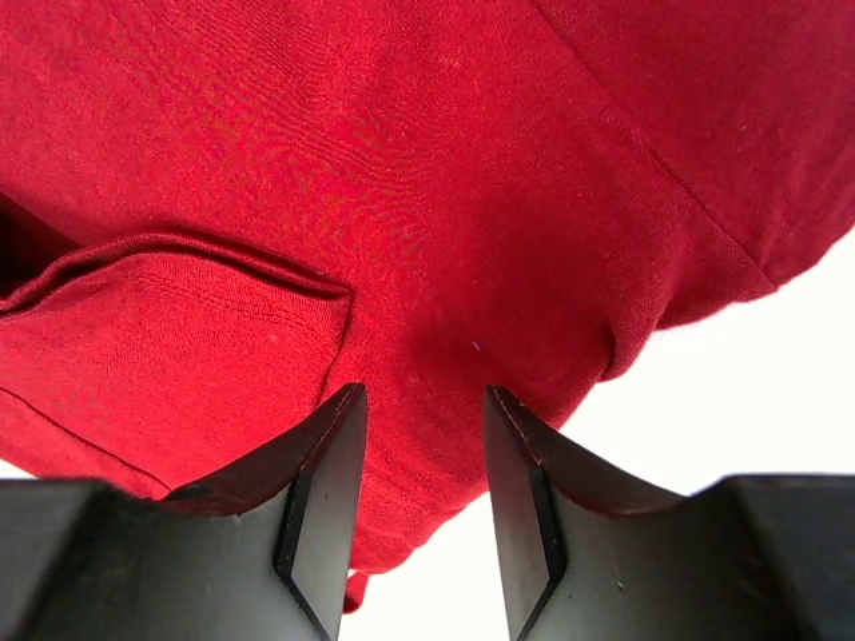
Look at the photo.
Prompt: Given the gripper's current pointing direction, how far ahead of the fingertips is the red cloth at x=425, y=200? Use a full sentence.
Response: The approach depth from the fingertips to the red cloth at x=425, y=200 is about 0.033 m.

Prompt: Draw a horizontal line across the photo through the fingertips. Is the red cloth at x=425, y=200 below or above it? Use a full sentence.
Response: The red cloth at x=425, y=200 appears above the fingertips in the photo.

